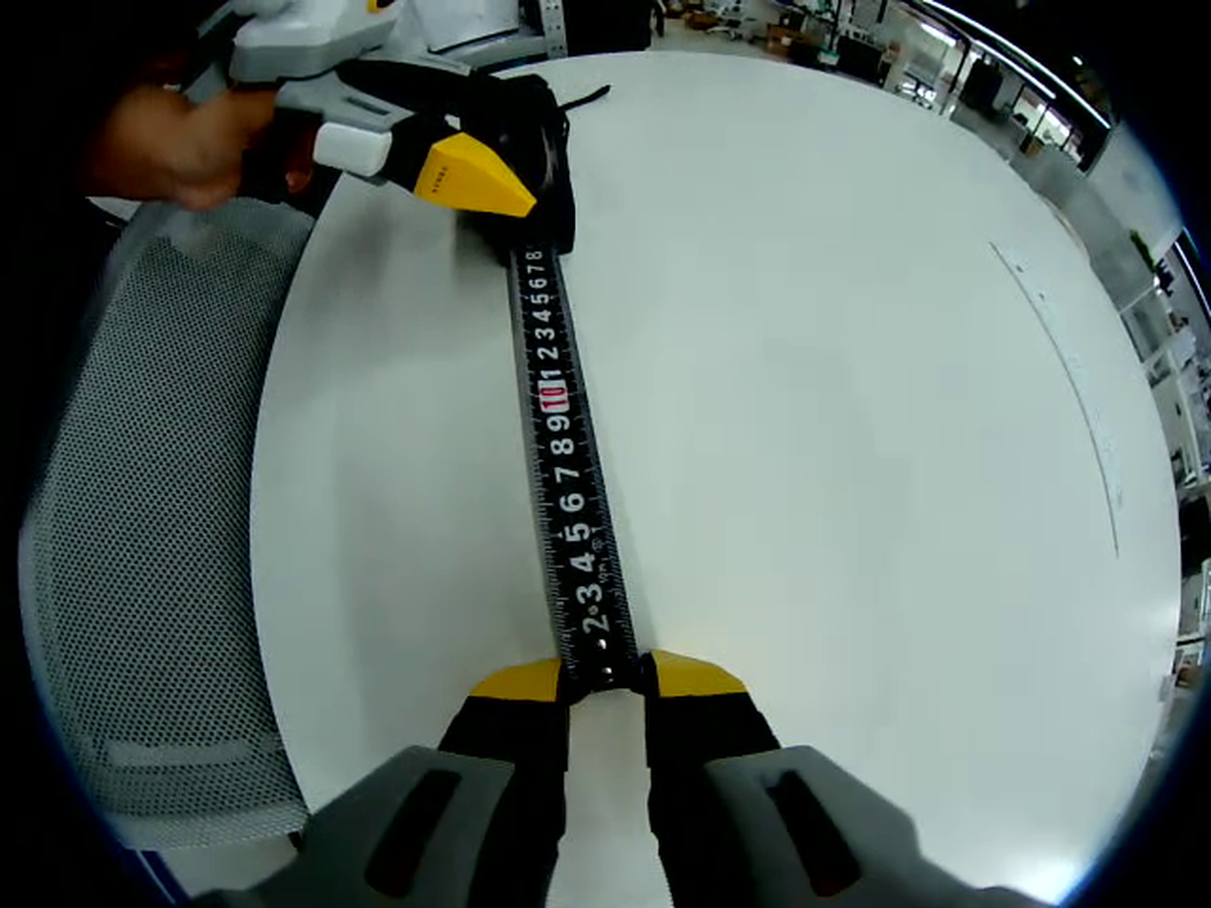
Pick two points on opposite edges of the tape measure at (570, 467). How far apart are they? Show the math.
True size: about 2.3 cm
Edges: (531, 476), (599, 462)
Size in the image = sqrt((599 - 531)^2 + (476 - 462)^2) = 69 px
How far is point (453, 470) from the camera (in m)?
0.148
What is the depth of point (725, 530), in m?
0.137
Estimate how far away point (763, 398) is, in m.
0.151
